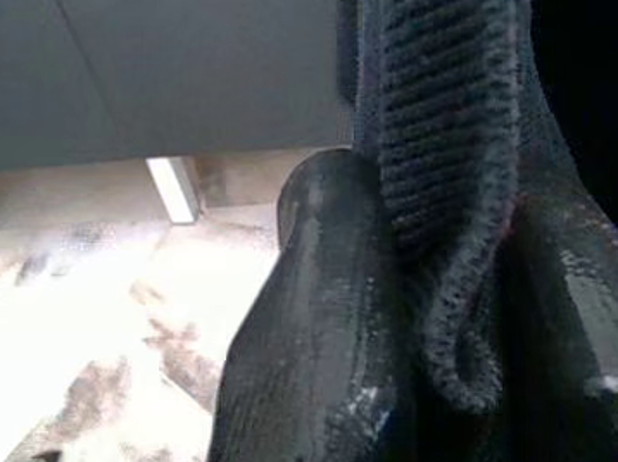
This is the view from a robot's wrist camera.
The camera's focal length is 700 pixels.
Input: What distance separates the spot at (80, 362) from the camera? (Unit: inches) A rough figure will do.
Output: 38 inches.
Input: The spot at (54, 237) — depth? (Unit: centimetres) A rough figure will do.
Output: 115 centimetres.
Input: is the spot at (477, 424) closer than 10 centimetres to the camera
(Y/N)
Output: Y.
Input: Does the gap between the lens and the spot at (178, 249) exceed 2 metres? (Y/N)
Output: N.
